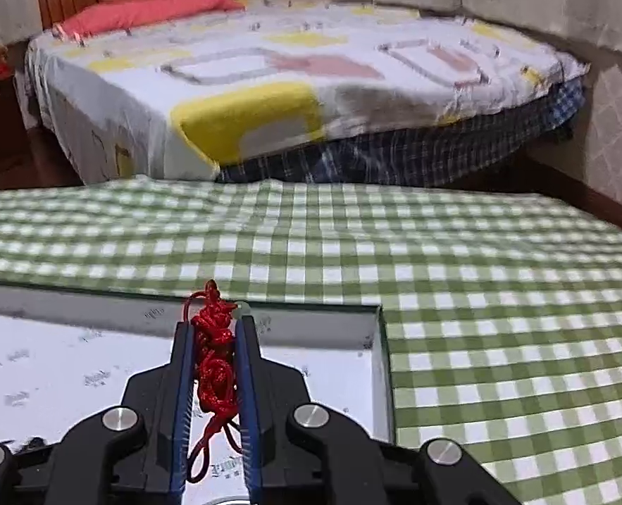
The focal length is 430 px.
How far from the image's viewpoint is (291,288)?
0.33 metres

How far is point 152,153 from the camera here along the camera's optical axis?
0.52 m

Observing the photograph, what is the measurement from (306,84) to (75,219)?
1.184 feet

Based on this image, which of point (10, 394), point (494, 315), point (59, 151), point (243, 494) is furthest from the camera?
point (59, 151)

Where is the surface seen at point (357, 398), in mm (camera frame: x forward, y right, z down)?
(243, 30, 85)

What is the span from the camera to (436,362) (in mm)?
269

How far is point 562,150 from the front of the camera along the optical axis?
4.582 ft

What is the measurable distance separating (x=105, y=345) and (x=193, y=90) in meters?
0.41

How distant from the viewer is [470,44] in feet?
3.44

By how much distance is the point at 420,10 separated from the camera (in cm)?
155.9

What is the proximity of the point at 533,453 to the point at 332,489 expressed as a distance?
21.4 centimetres

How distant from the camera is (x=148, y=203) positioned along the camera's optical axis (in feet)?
1.46

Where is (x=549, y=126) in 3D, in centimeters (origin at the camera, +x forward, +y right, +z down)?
(110.3, 73.0, -34.8)

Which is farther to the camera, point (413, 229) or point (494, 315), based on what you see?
point (413, 229)

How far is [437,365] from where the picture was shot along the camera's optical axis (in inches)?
10.50

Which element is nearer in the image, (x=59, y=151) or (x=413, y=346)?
(x=413, y=346)

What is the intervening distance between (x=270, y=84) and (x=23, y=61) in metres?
2.02

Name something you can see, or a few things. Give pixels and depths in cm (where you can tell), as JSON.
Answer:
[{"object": "green checked tablecloth", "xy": [544, 345], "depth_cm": 27.5}, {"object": "bed", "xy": [297, 84], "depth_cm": 57.4}, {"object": "knotted red cord", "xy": [214, 366]}, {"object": "shallow white-lined tray", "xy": [378, 352], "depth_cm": 24.9}]
